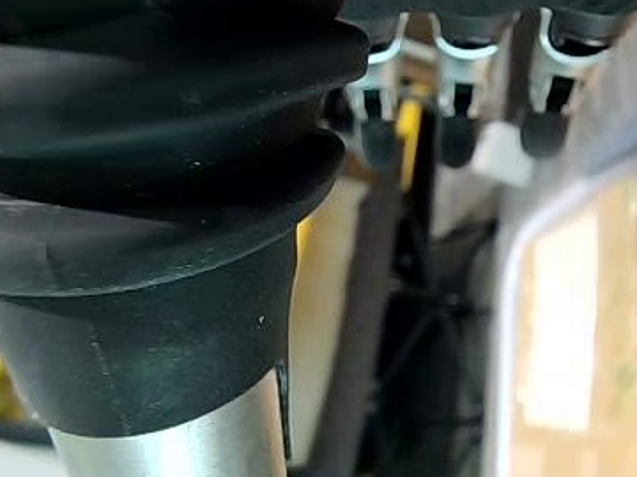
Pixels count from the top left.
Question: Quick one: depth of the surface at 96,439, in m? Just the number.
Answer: 0.084

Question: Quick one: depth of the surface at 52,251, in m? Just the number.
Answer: 0.058

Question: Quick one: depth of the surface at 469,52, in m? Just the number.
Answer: 0.130

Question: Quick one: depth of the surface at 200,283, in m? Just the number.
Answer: 0.070

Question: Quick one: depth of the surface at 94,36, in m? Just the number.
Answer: 0.051

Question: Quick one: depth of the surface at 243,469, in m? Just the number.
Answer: 0.092

